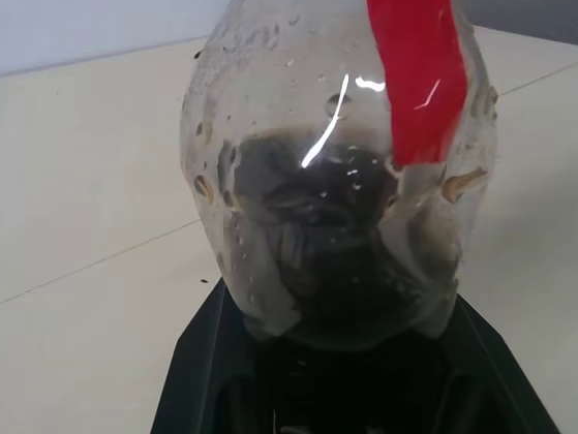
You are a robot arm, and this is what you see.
Input: How far does point (x=419, y=342) lie from the point of view of this shot? Tell me briefly.
Output: From the lens, point (x=419, y=342) is about 2.6 in away.
Input: Could you figure out which of point (x=515, y=89) and point (x=209, y=302) is farther away? Tell me briefly.
Output: Of the pair point (x=515, y=89) and point (x=209, y=302), the one farther out is point (x=515, y=89).
Input: Using depth, how far is point (x=515, y=89) from point (x=353, y=428)? Tell me briefly.
Output: The actual distance between point (x=515, y=89) and point (x=353, y=428) is close to 15.7 in.
